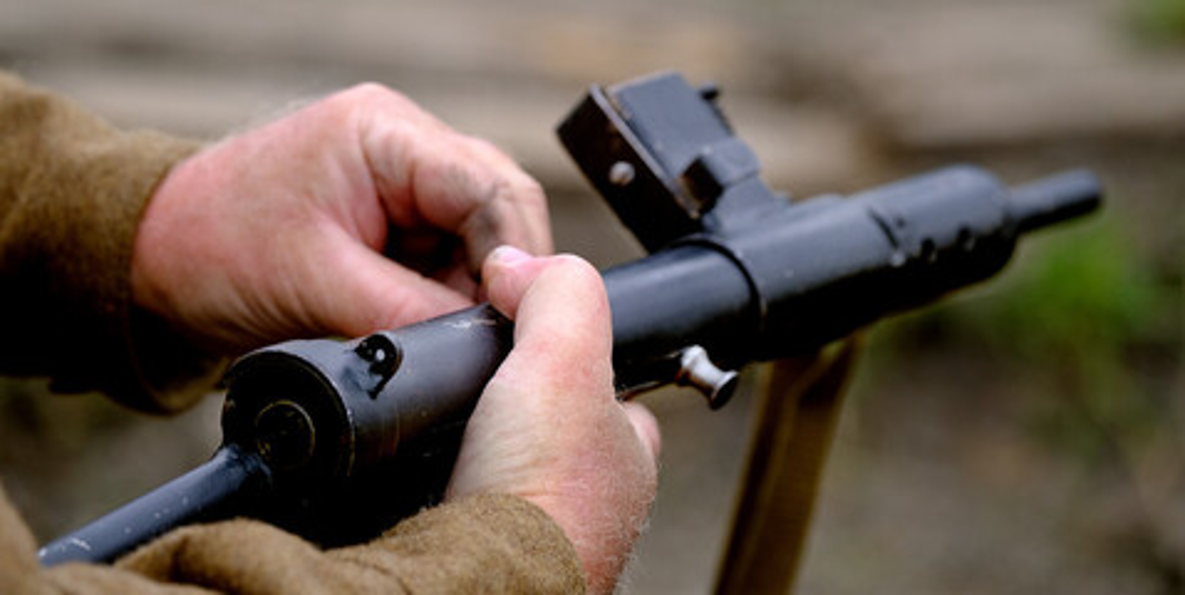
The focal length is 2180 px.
From where this photo was taken, how far away is the submachine gun at (658, 313)?
Answer: 71.3 cm
Less than 60 cm between the lens and the point at (425, 179)? (yes/no)
Answer: no
How far would I have to move to get from the point at (241, 402) to the submachine gun at (658, 313) in a straight line?
Answer: 15.1 cm
Depth ordering question: the point at (447, 202) in front of the point at (241, 402) relative to the camera? (yes/no)
Answer: no
What depth would a depth sensor at the camera report for the point at (301, 459)?
Answer: 62.1 cm
Report the point-to-point distance between the point at (425, 179) and the point at (447, 202).
Answer: 1.2 cm
